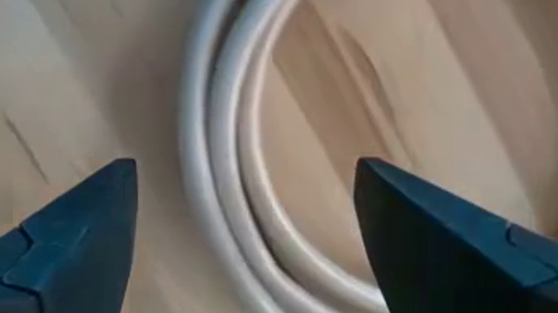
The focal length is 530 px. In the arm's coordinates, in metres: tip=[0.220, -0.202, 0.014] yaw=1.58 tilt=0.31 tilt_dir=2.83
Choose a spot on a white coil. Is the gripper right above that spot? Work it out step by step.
White coil: pixel (388, 104)
Going straight down, the gripper lands at: (239, 154)
Error right in the picture ~ 0.039 m
Error up in the picture ~ 0.012 m
Picture right, in the arm's axes = (cos(yaw), sin(yaw)) = (cos(1.58), sin(1.58)) = (-0.009, 1.000)
Picture up, in the arm's axes = (-sin(yaw), cos(yaw)) = (-1.000, -0.009)
Move = error right * picture right + error up * picture up = 0.039 * (-0.009, 1.000) + 0.012 * (-1.000, -0.009) = (-0.012, 0.039) m
Goal = tip + move = (0.220, -0.202) + (-0.012, 0.039) = (0.208, -0.163) m
Length of the move = sqrt((-0.012)**2 + 0.039**2) = 0.041 m
Lined up (within 0.02 m)? 0.041 >= 0.02, so no
